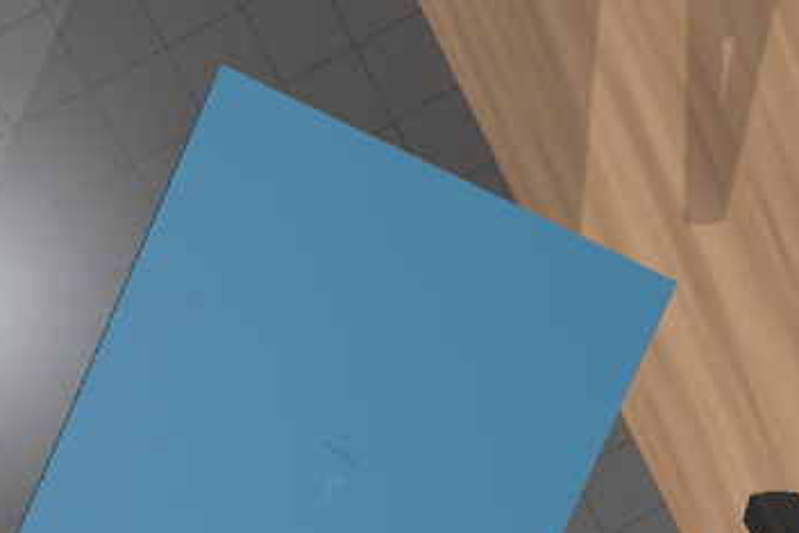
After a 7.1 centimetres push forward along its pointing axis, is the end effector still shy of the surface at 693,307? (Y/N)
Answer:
N
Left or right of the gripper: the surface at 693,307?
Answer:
right
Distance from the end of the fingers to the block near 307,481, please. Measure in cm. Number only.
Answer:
1.3
